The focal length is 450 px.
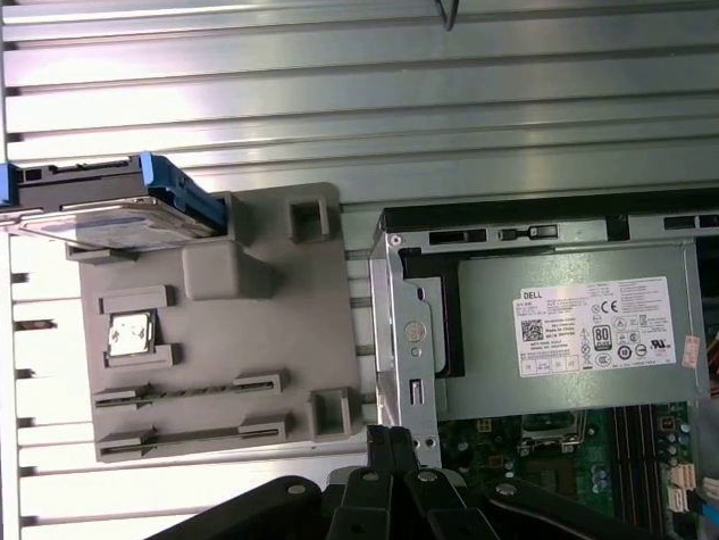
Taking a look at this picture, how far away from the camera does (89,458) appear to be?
36.3cm

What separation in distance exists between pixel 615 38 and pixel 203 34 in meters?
0.355

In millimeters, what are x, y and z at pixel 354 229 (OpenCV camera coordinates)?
(-4, -34, 376)

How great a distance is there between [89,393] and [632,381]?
38.9 centimetres

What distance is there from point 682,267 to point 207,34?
1.270 feet

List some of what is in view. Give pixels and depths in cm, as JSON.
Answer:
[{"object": "flat grey plastic fixture plate", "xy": [223, 339], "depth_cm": 36.2}, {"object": "grey box-shaped power supply", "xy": [562, 326], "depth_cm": 21.6}, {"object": "dark rectangular disk", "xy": [120, 218], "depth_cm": 25.0}]

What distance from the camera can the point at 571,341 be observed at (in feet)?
0.709

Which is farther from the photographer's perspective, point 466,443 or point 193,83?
point 193,83

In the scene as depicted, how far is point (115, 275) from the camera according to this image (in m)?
0.362

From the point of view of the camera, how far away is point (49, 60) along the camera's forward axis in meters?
0.379

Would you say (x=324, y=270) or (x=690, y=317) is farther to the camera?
(x=324, y=270)

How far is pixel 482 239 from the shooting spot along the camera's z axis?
0.208 m

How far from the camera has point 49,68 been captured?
37.9 centimetres

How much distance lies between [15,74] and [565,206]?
444 mm

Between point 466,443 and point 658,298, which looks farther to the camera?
point 466,443

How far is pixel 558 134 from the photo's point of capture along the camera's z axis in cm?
38.4

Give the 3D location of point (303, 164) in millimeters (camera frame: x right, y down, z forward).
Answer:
(-47, -89, 378)

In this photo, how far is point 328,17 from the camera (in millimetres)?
385
